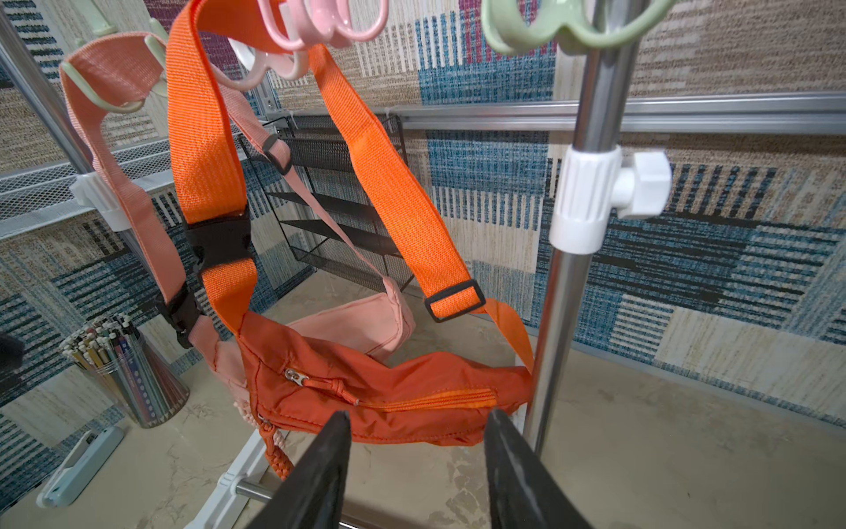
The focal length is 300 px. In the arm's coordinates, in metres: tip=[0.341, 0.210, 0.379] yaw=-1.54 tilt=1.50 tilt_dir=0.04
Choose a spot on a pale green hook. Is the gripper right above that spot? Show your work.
Pale green hook: pixel (559, 23)
Spot straight below the gripper: below the image
Offset right in the image ≈ 0.067 m
Offset up in the image ≈ 0.086 m
Image right, in the arm's axes = (cos(yaw), sin(yaw)) = (cos(-1.54), sin(-1.54)) = (0.031, -1.000)
Image up, in the arm's axes = (-sin(yaw), cos(yaw)) = (1.000, 0.031)
Move = offset right × image right + offset up × image up = 0.067 × (0.031, -1.000) + 0.086 × (1.000, 0.031) = (0.088, -0.064) m
Goal = tip + move = (0.341, 0.210) + (0.088, -0.064) = (0.429, 0.146) m
Length of the move = √(0.088² + (-0.064)²) = 0.109 m
Lined up (within 0.02 m)? 0.109 ≥ 0.02, so no
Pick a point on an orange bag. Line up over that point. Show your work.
Orange bag: pixel (430, 399)
Spot straight below the gripper: below the image
Offset right in the image ≈ -0.010 m
Offset up in the image ≈ 0.128 m
Image right, in the arm's axes = (cos(yaw), sin(yaw)) = (cos(-1.54), sin(-1.54)) = (0.031, -1.000)
Image up, in the arm's axes = (-sin(yaw), cos(yaw)) = (1.000, 0.031)
Move = offset right × image right + offset up × image up = -0.010 × (0.031, -1.000) + 0.128 × (1.000, 0.031) = (0.128, 0.014) m
Goal = tip + move = (0.341, 0.210) + (0.128, 0.014) = (0.469, 0.224) m
Length of the move = √(0.128² + 0.014²) = 0.129 m
Already lined up (within 0.02 m)? 0.129 ≥ 0.02, so no
